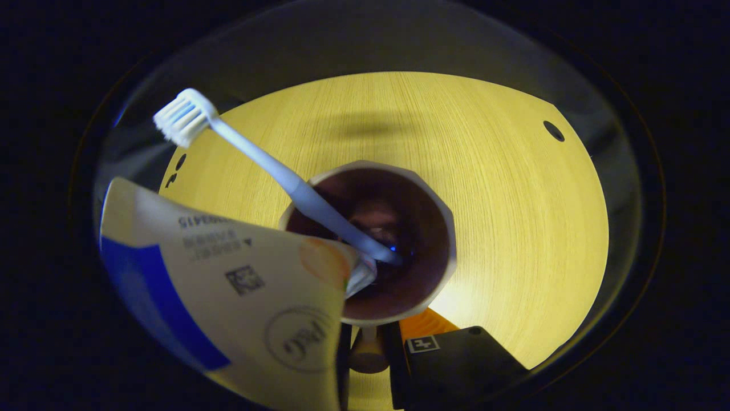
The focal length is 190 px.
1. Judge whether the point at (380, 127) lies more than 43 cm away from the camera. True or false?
False
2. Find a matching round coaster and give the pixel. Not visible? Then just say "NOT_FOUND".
NOT_FOUND
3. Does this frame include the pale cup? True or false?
True
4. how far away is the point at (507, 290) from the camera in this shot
13.5 cm
